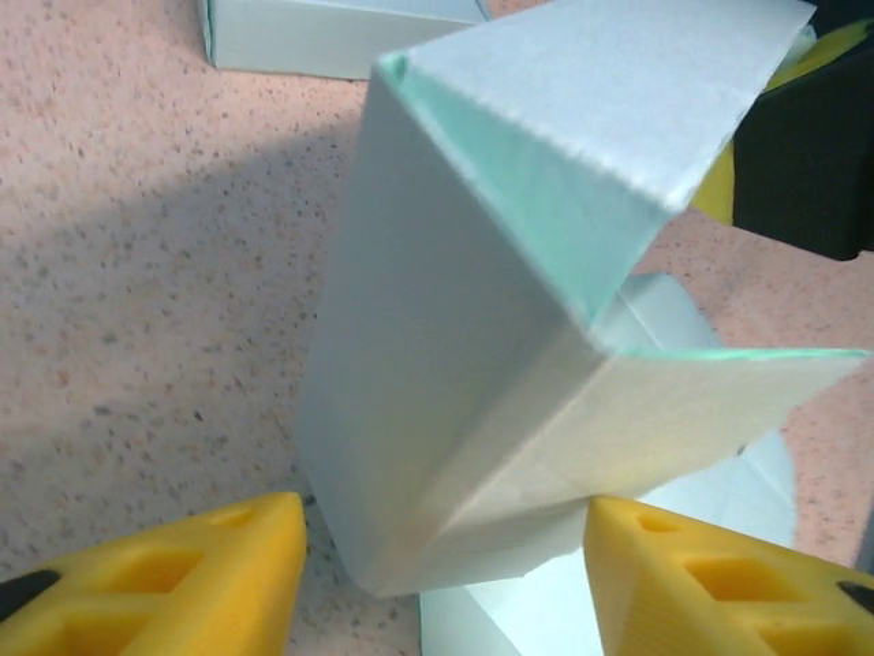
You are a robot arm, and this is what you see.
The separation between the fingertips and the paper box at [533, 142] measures 65 millimeters.
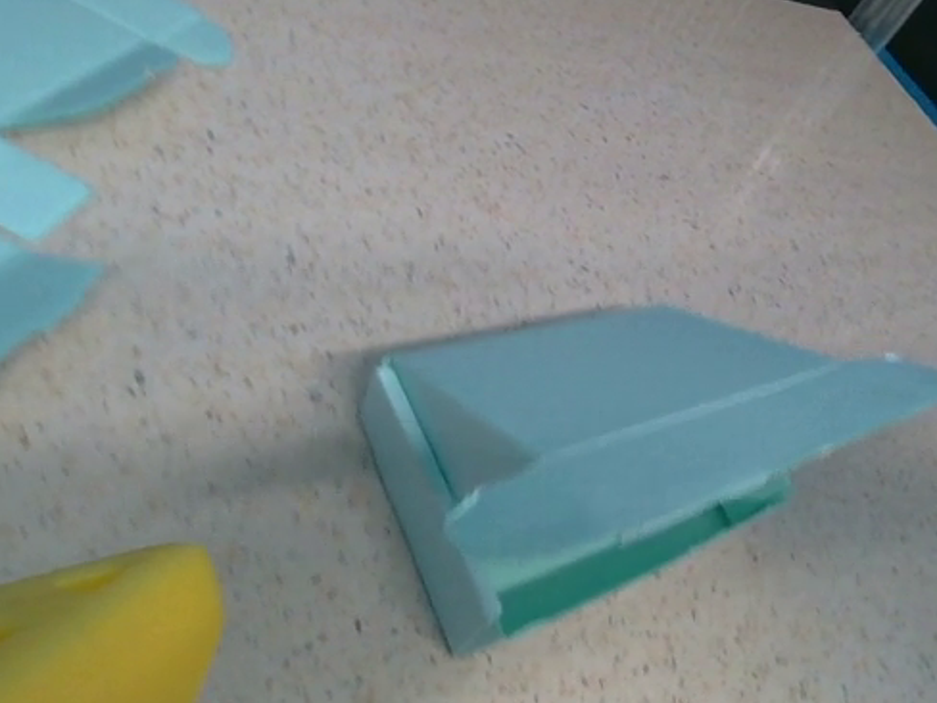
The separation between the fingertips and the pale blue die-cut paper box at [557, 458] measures 115 millimeters.
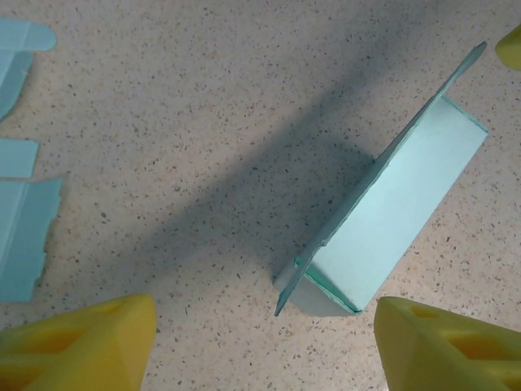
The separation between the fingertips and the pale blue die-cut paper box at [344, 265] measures 81 millimeters.
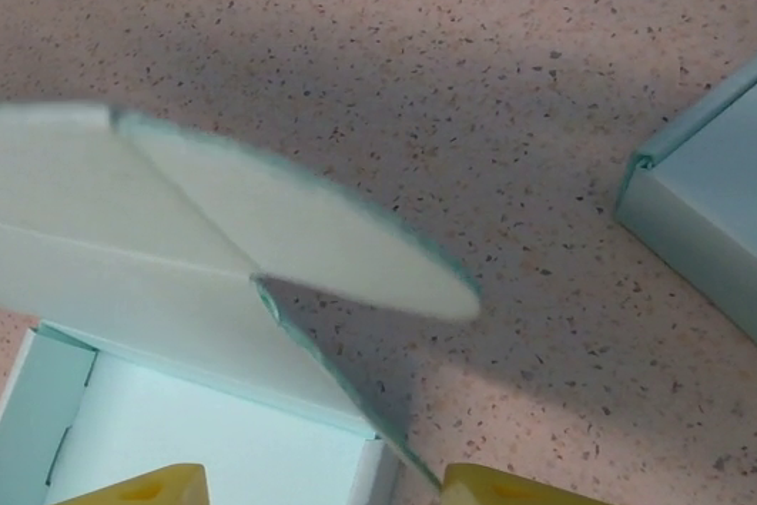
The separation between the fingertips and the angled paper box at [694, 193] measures 143 millimeters.
